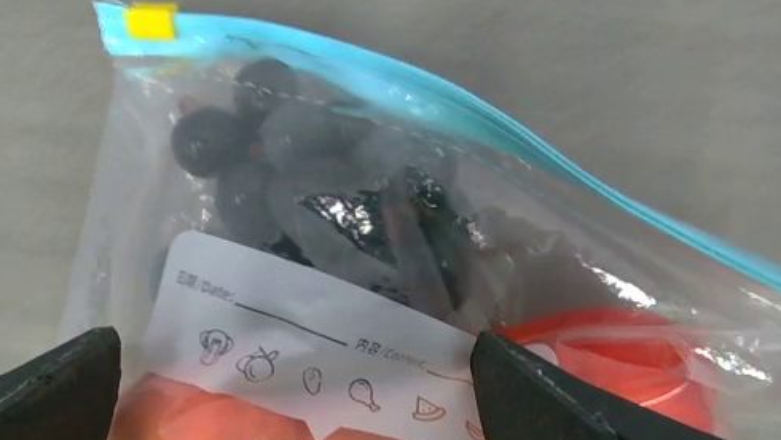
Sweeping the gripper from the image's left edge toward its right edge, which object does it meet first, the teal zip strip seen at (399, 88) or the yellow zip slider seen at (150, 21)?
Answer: The yellow zip slider.
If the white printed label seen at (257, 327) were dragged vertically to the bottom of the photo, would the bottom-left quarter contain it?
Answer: Yes.
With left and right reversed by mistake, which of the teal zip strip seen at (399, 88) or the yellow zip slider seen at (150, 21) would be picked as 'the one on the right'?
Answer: The yellow zip slider.
